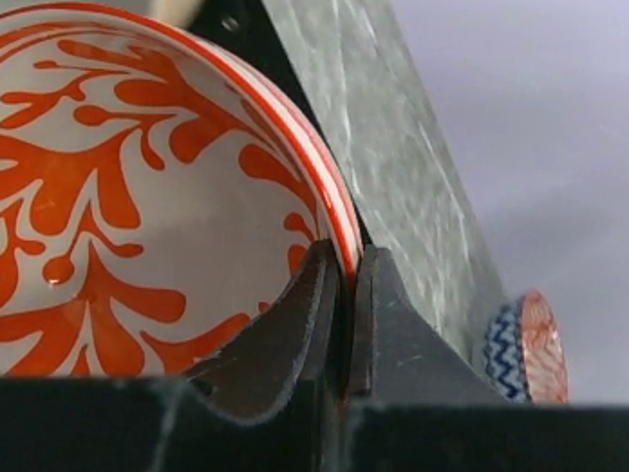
What's the camera's distance to the spot at pixel (x=492, y=163)?
[A] 1304 mm
[B] 650 mm
Answer: B
The spot at pixel (x=71, y=225) — depth?
[A] 102 mm
[B] 57 mm
[C] 32 mm
[D] 182 mm
Answer: D
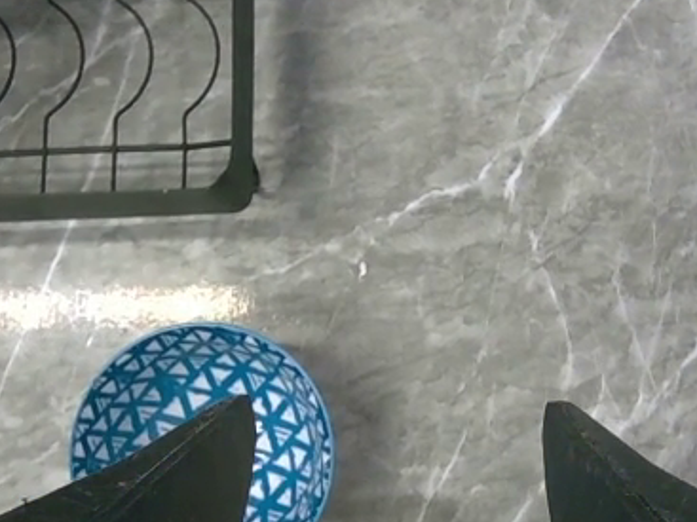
What's the camera's distance to the spot at pixel (x=346, y=494)?
[A] 377 mm
[B] 635 mm
Answer: A
The spot at pixel (x=124, y=297) — depth?
[A] 199 mm
[B] 405 mm
Answer: B
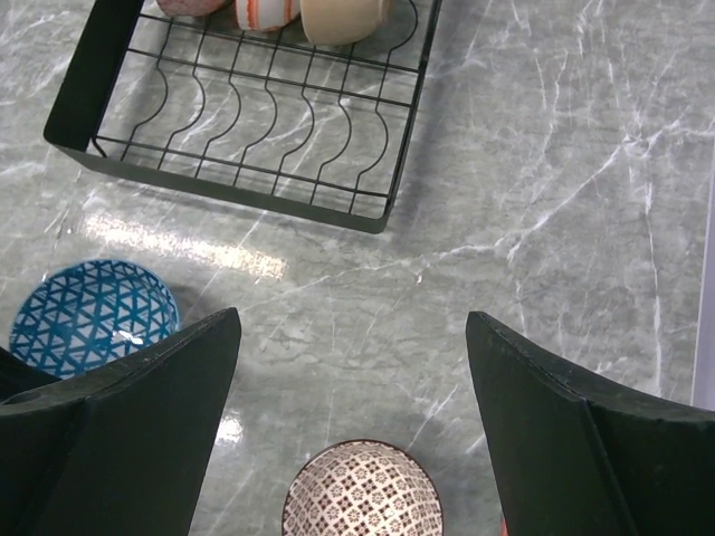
What's the camera's distance to the spot at pixel (x=578, y=474)?
[A] 251 mm
[B] 69 mm
[C] 132 mm
[D] 36 mm
Answer: B
The spot at pixel (x=570, y=372) — depth?
[A] 50 mm
[B] 15 mm
[C] 90 mm
[D] 28 mm
Answer: C
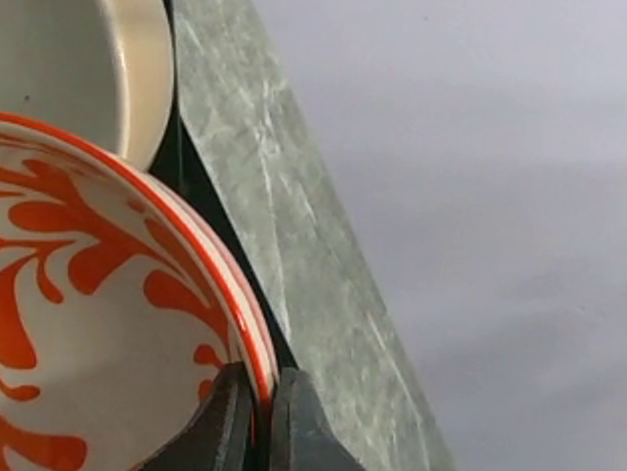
What's the camera's distance to the spot at pixel (x=116, y=470)?
[A] 623 mm
[B] 321 mm
[C] 165 mm
Answer: C
The spot at pixel (x=180, y=466) — depth?
[A] 94 mm
[B] 210 mm
[C] 140 mm
[D] 314 mm
Answer: A
